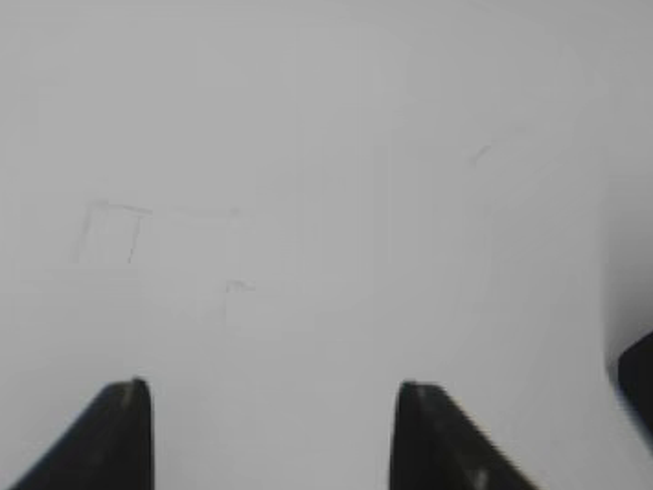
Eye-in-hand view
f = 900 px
For the spot at pixel column 122, row 245 and the spot at pixel column 446, row 448, whose distance to the camera is larger?
=> the spot at pixel column 122, row 245
From the camera's point of view, is the spot at pixel column 188, row 435 more than 20 centimeters away?
=> yes
What's the as-the-crow-flies distance from the spot at pixel column 81, row 472 to the spot at pixel column 286, row 148?
=> 36.9 centimeters
